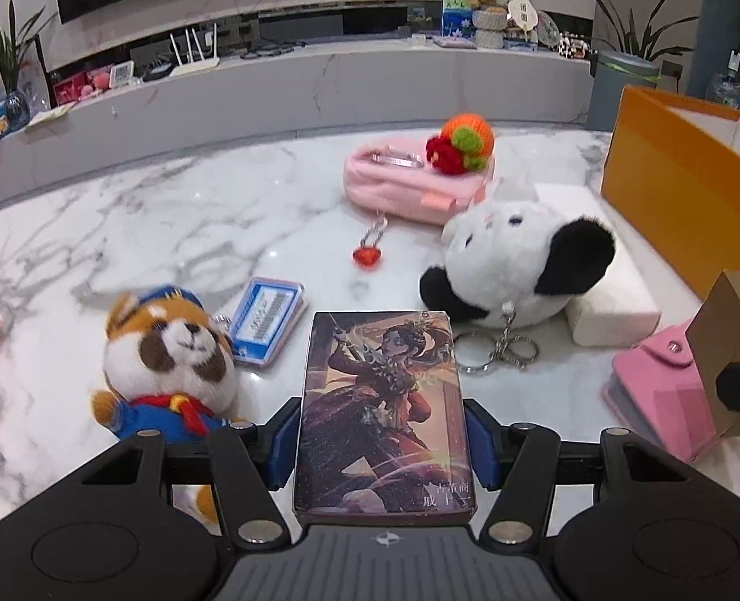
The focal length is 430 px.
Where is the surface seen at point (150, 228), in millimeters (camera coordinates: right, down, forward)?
(-200, -66, 347)

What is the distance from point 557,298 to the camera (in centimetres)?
19.9

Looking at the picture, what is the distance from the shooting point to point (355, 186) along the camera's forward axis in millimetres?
326

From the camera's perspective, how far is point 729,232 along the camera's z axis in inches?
8.39

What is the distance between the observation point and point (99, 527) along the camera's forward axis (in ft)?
0.178

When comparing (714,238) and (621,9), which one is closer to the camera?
(714,238)

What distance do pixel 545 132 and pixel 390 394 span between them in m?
0.477

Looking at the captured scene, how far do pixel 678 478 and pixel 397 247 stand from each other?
25.7cm

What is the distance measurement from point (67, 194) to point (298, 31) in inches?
57.67

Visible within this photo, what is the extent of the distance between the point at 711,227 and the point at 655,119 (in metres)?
0.099

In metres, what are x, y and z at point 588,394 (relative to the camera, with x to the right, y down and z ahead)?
(0.119, 0.051, 0.206)

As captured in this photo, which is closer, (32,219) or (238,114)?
(32,219)

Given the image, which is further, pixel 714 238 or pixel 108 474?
pixel 714 238

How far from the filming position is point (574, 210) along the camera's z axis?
0.286m

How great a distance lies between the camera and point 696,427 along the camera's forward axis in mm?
158

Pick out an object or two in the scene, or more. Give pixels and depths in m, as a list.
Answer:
- pink wallet (666, 398): 0.174 m

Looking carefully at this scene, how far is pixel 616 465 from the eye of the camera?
0.074 meters

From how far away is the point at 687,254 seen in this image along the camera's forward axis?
0.261 metres
